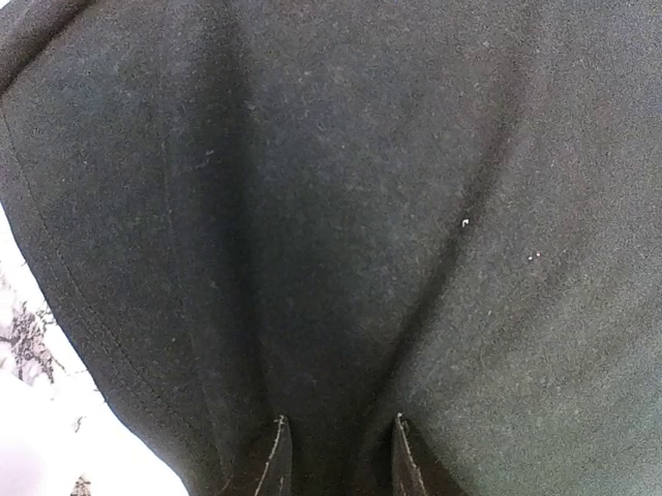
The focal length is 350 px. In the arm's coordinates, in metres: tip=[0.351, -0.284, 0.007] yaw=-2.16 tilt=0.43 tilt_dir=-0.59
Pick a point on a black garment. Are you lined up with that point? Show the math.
Black garment: at (338, 216)
Spot straight below the gripper: (340, 435)
Offset right in the picture ≈ 0.001 m
Offset up in the picture ≈ 0.063 m
Picture right, in the arm's axes = (cos(yaw), sin(yaw)) = (cos(-2.16), sin(-2.16)) = (-0.556, -0.831)
Picture up, in the arm's axes = (-sin(yaw), cos(yaw)) = (0.831, -0.556)
Move = offset right × picture right + offset up × picture up = 0.001 × (-0.556, -0.831) + 0.063 × (0.831, -0.556) = (0.052, -0.036) m
New position = tip + move = (0.351, -0.284) + (0.052, -0.036) = (0.403, -0.320) m
Length of the move = √(0.052² + (-0.036)²) = 0.063 m
Lined up (within 0.02 m)? 0.063 ≥ 0.02, so no
